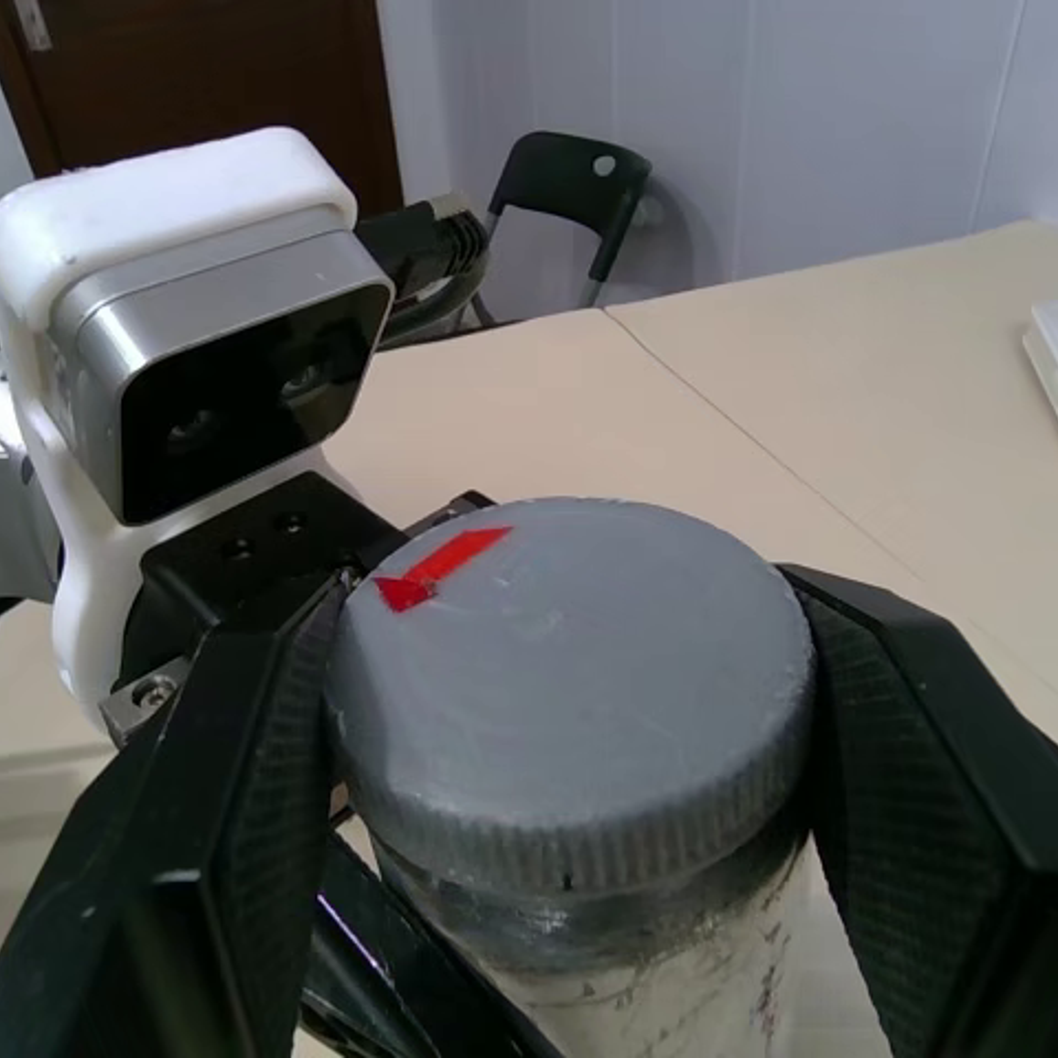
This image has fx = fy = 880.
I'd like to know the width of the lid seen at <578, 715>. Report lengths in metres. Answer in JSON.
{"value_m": 0.045}
